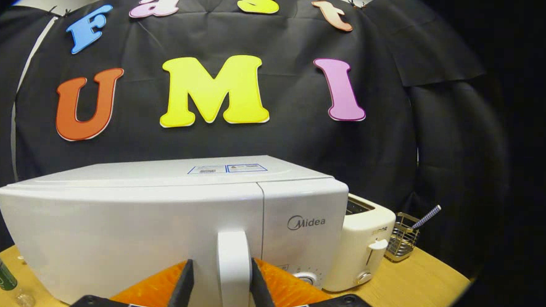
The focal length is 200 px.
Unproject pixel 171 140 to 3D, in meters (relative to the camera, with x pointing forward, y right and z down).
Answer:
(0.518, -0.292, -0.050)

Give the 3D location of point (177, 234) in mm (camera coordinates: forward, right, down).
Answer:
(115, -65, 64)

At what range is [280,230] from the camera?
0.14 meters

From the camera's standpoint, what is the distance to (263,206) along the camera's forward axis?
129 millimetres

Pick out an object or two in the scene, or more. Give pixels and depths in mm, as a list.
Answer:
- handle (233,282): 97 mm

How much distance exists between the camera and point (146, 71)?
498 millimetres

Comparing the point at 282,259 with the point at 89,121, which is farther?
the point at 89,121

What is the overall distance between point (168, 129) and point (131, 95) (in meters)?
0.19

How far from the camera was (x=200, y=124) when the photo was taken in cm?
54.6

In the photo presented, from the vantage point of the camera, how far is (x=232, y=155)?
56.6 cm

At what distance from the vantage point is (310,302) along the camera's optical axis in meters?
0.07

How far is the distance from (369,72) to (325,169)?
522mm

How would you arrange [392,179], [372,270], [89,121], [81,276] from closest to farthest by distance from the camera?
[81,276]
[372,270]
[89,121]
[392,179]

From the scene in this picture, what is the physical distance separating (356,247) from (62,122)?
889 millimetres

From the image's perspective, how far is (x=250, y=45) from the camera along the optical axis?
606mm

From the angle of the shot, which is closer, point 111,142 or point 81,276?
point 81,276

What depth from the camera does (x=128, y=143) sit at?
0.47 meters

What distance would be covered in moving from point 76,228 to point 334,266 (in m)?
0.32
